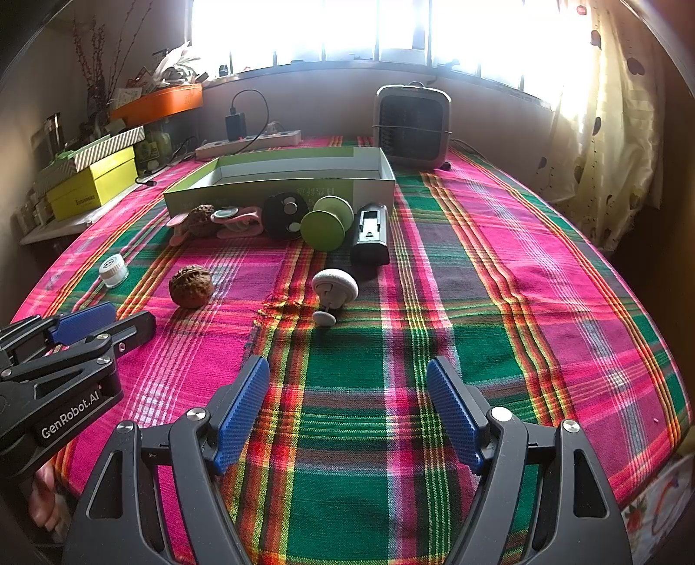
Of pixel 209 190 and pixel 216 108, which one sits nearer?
pixel 209 190

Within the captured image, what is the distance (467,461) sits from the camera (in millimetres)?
63

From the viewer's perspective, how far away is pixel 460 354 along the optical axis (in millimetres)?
128

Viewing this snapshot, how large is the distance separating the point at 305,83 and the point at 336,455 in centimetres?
77.0

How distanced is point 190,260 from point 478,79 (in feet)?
2.54

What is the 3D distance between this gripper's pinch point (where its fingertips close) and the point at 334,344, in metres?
0.01

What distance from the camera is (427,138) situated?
0.34 meters

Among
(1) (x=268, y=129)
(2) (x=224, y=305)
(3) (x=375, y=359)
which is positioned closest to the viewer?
(3) (x=375, y=359)

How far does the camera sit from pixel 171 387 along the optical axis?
11.1cm

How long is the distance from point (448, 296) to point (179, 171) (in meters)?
0.57

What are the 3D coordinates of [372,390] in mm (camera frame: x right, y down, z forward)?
(12, 45, 116)

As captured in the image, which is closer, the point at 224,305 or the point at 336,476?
the point at 336,476

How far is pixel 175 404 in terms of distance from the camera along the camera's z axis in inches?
4.09

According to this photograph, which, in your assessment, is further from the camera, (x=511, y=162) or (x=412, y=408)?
(x=511, y=162)

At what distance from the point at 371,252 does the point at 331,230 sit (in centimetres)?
3.4

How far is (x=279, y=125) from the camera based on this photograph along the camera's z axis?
1.884 ft

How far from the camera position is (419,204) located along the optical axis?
0.881 feet

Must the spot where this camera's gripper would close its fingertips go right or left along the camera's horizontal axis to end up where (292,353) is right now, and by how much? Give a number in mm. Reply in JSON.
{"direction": "left", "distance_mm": 28}

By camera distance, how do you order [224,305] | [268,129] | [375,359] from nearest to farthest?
[375,359] → [224,305] → [268,129]

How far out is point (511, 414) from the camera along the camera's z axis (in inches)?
2.61

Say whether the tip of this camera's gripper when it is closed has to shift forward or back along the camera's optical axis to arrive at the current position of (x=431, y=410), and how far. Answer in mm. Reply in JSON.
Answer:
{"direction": "back", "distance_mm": 23}

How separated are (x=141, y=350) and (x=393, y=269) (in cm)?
17.6

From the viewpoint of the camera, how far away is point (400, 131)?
34.1cm

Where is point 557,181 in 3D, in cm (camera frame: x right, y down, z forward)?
(61.9, -32.2, 54.8)

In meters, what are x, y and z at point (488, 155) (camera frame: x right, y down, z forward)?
(0.406, -0.385, 0.609)

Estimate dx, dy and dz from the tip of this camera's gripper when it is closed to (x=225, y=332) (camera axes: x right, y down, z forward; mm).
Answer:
(-69, -13, 11)

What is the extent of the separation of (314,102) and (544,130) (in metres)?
0.67
